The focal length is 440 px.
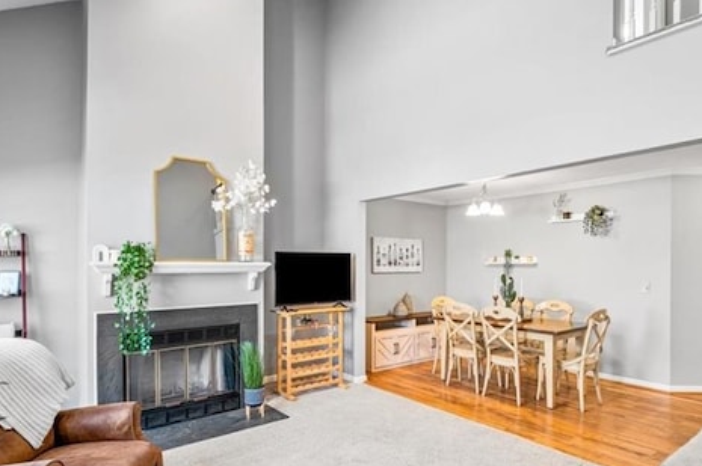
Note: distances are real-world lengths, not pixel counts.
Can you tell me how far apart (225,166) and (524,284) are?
4342 mm

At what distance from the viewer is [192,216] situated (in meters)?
4.27

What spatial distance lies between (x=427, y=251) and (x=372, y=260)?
47.5 inches

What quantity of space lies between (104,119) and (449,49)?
10.3 ft

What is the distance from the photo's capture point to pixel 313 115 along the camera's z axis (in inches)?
224

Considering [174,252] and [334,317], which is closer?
[174,252]

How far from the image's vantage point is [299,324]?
493cm

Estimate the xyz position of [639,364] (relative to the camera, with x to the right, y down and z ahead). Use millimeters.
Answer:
(3354, 1533, 5019)

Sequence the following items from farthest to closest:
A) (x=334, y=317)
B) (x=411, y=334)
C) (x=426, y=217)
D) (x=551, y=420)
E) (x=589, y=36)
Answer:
(x=426, y=217) > (x=411, y=334) > (x=334, y=317) > (x=551, y=420) > (x=589, y=36)

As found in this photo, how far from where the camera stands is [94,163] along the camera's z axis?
3.84 metres

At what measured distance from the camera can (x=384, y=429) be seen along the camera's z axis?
365cm

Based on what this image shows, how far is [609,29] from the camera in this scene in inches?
123

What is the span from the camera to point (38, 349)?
2.57 meters

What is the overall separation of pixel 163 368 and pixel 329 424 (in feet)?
5.40

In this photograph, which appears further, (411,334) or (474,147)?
(411,334)

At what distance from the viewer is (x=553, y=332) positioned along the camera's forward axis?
4.26 metres

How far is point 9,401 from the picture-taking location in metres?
2.19

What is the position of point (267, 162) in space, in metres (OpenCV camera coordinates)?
(-0.96, -0.81, 5.27)

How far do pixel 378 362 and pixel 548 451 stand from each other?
2843mm

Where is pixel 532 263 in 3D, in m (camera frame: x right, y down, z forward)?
(2.54, 0.43, 6.16)

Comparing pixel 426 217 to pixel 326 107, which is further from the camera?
pixel 426 217

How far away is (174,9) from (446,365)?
16.0 ft

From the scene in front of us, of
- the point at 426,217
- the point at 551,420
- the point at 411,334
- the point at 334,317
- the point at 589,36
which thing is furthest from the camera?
the point at 426,217
